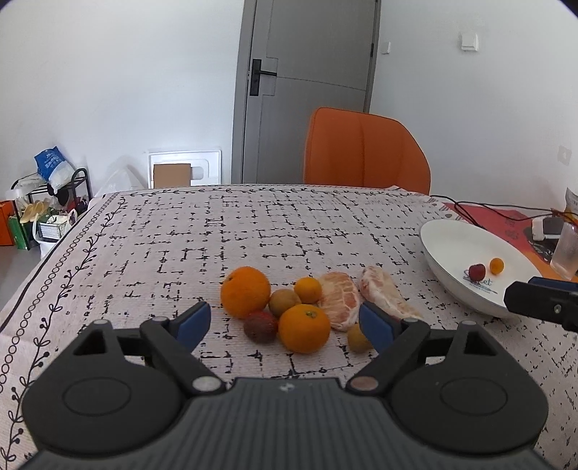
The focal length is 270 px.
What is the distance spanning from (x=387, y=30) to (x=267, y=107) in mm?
963

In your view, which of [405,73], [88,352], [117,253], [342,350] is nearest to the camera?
[88,352]

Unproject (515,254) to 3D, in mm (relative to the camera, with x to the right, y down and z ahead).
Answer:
(347, 20, 296)

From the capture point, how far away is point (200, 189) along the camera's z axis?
0.452 metres

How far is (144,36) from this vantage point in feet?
3.506

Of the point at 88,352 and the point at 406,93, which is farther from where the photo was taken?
the point at 406,93

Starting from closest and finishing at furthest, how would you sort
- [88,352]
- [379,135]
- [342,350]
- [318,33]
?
1. [88,352]
2. [342,350]
3. [379,135]
4. [318,33]

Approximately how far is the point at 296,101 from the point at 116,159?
47.37 inches

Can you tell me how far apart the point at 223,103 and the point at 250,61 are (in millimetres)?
308

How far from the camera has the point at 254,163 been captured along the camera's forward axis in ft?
5.399

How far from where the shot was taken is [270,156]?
5.403ft

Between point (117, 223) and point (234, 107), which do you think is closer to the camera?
point (117, 223)

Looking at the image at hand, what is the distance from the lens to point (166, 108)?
1.355m

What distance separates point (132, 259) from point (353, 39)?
1.813 metres

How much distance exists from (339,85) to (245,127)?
66.5 cm

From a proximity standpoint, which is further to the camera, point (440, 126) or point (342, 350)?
point (440, 126)

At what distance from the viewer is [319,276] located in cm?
27.8

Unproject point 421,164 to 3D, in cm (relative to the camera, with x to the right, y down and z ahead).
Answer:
(45.2, -25.7, 79.3)

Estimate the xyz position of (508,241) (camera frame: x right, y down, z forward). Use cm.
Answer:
(47.4, 0.0, 42.9)

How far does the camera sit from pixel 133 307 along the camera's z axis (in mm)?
203

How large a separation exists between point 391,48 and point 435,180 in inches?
35.86

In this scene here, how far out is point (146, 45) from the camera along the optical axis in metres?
1.104

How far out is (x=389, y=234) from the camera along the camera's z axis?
1.211ft
